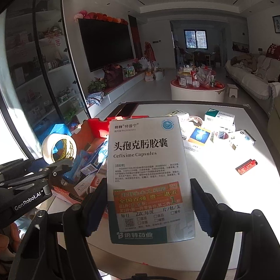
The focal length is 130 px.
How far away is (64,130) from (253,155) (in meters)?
1.32

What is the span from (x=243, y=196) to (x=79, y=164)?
433 millimetres

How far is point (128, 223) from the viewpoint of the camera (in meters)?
0.08

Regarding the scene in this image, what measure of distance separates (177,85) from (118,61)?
69.48 inches

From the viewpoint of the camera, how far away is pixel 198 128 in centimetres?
37.3

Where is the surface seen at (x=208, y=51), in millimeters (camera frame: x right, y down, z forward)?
(3068, -4147, 4553)

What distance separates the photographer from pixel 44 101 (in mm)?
1167

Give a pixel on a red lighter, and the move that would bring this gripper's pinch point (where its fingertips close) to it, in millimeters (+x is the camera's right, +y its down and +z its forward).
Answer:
(247, 167), offset (279, 29, 141)

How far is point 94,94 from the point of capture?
1855 mm

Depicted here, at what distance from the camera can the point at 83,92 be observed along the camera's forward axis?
1898 mm

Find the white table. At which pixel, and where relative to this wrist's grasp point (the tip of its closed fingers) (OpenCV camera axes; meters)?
[225,172], offset (0.208, 0.040, 0.154)

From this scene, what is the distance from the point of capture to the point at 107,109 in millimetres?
2104

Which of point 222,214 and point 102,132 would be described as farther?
point 102,132

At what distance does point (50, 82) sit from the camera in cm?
119.7

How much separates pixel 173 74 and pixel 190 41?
111.70 inches

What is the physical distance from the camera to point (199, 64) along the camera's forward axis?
14.794 feet

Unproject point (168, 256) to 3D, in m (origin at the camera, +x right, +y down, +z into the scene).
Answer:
(0.048, 0.210, 0.165)

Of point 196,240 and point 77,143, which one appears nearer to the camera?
point 196,240

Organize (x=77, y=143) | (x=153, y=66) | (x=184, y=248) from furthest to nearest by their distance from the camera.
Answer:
(x=153, y=66), (x=77, y=143), (x=184, y=248)
